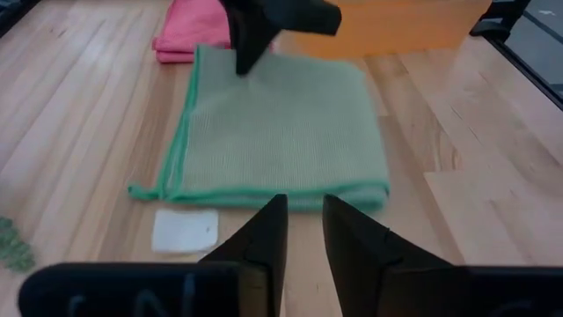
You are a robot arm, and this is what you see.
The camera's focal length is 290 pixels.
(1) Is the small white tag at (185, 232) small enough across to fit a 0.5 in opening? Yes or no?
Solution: no
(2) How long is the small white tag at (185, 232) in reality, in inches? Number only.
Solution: 2.0
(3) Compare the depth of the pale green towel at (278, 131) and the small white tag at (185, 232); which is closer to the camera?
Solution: small white tag
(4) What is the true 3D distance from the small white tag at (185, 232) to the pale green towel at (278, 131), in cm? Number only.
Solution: 12.2
